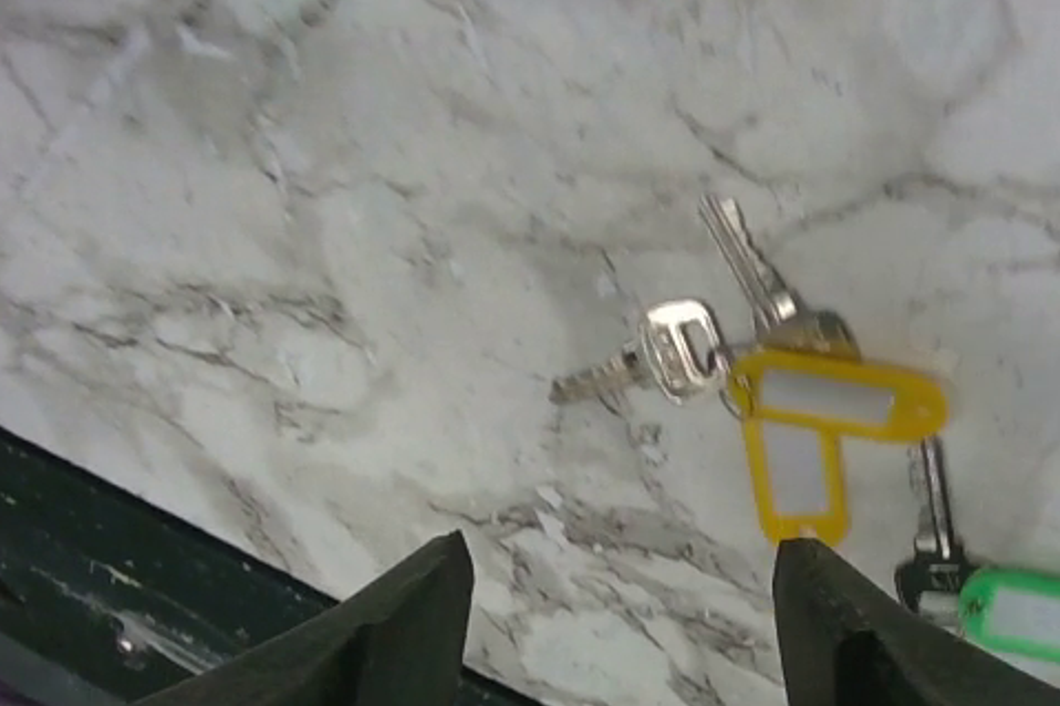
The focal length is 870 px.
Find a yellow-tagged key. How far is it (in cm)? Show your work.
Location: (846, 397)
Edge pixels: (731, 379), (946, 412)
Size in pixels = sqrt((946 - 731)^2 + (412 - 379)^2) = 218 px
Physical size: about 4.9 cm
Depth = focal length * physical size / size in pixels = 870 * 4.9 / 218 = 19.6 cm
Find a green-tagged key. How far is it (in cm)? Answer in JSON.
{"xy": [1019, 611], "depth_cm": 20.7}
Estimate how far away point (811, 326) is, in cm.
19.8
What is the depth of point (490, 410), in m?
0.248
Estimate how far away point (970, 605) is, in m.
0.211
